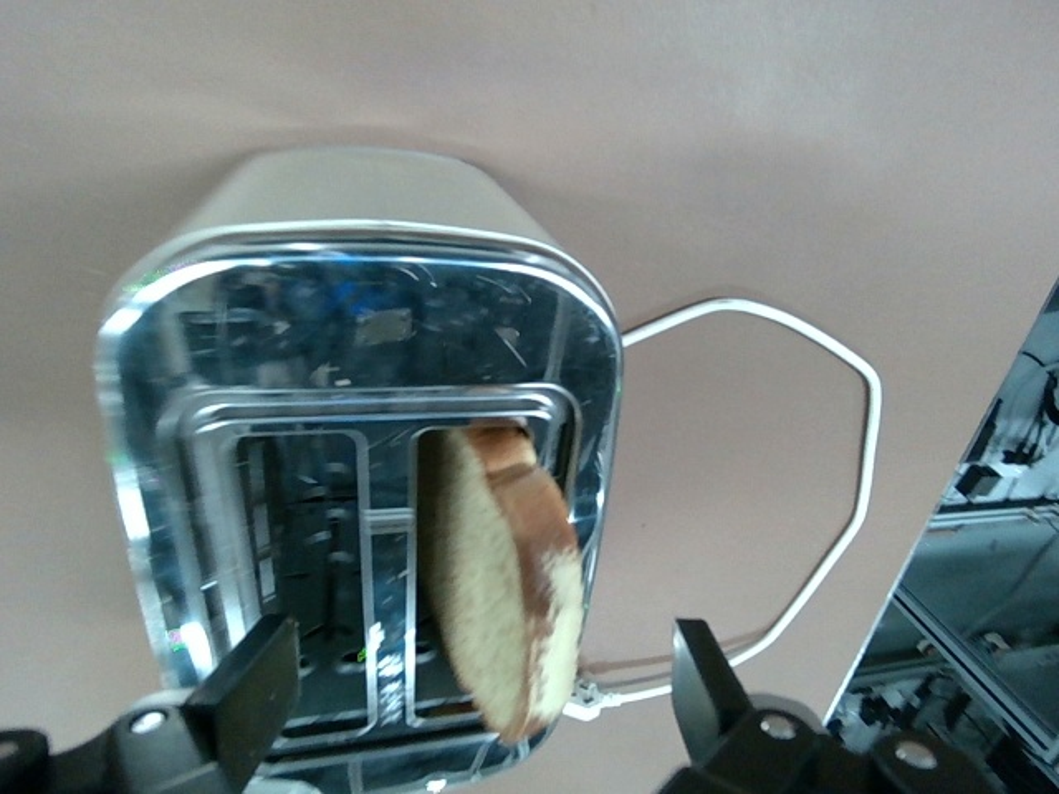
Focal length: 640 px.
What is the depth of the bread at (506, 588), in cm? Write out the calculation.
True span ~ 9.5 cm
Edge pixels: (463, 427), (543, 726)
Span in pixels = sqrt((543 - 463)**2 + (726 - 427)**2) = 310 px
Distance from the camera = focal length * true span / span in pixels = 640 * 9.5 / 310 = 19.6 cm
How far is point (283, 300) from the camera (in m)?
0.163
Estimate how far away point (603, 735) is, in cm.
60.3
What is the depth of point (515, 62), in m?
0.313
